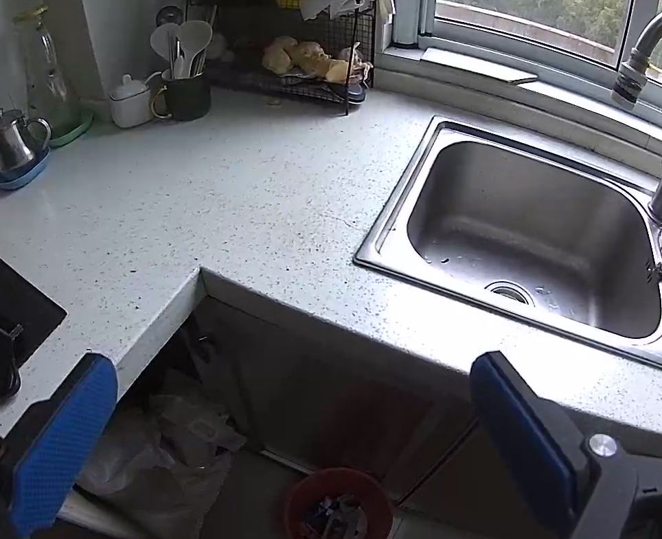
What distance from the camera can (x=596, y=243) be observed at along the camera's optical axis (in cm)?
68.0

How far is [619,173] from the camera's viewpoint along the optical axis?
2.114 ft

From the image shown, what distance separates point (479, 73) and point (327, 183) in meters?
0.401

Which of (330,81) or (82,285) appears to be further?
(330,81)

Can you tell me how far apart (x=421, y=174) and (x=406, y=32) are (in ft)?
1.245

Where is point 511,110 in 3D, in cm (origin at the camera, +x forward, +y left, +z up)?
(72.0, -35.8, 29.9)

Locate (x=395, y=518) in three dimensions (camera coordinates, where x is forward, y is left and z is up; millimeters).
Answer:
(919, -174, -631)

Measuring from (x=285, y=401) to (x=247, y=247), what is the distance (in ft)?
1.005

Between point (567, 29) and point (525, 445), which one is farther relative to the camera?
point (567, 29)

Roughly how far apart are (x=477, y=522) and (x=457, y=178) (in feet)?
2.557

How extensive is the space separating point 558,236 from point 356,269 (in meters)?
0.492

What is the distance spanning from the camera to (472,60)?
28.94 inches

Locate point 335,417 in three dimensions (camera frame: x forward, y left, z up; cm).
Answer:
(63.4, -1.0, -23.4)

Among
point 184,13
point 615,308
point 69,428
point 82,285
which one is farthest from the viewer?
point 184,13

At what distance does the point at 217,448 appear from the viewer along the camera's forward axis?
2.916 feet

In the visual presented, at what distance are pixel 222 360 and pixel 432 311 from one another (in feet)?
1.203

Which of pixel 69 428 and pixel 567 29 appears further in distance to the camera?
pixel 567 29

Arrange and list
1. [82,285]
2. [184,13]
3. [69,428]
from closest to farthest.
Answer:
[69,428] < [82,285] < [184,13]

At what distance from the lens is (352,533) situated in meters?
0.827

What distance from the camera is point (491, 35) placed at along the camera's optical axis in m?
0.723

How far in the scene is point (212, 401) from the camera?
0.834 m

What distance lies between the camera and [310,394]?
0.609 metres

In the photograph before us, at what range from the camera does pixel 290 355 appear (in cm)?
53.4
